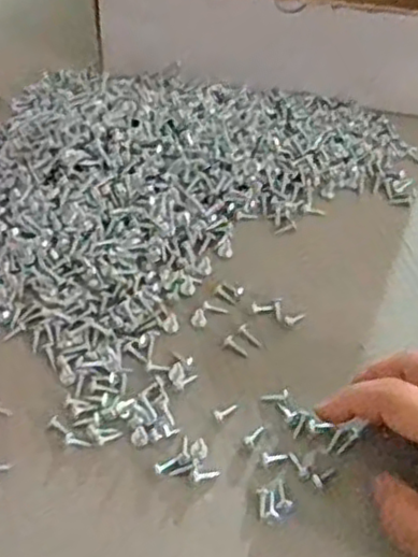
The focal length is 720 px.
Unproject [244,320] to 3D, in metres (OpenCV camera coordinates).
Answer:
(0.020, 0.023, 0.408)

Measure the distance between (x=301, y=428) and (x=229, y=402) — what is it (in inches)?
1.52

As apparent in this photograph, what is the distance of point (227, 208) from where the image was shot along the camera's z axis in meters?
0.444

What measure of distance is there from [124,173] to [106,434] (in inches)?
5.87

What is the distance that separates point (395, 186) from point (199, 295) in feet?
0.511

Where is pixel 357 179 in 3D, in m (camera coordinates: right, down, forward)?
(0.097, -0.065, 0.470)

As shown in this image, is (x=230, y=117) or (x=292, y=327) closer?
(x=292, y=327)

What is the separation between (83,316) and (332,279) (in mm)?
146

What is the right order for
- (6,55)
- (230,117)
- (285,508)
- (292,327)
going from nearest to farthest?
(285,508) → (292,327) → (230,117) → (6,55)

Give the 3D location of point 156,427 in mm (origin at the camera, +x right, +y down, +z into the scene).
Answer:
(-26, 73, 366)

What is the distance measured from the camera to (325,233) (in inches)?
17.58

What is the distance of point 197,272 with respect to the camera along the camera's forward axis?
0.420m

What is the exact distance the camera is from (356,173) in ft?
1.548

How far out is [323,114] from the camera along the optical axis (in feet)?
1.563

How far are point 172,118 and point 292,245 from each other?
106 millimetres

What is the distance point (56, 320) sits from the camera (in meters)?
0.396

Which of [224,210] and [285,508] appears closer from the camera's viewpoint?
[285,508]

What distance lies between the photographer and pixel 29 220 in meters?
0.413

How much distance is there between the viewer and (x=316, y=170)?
464 millimetres

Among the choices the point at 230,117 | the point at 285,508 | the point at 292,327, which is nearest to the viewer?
the point at 285,508

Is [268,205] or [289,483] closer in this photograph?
[289,483]

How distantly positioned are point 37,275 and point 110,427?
0.098 meters

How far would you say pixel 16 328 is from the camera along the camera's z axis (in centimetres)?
39.4
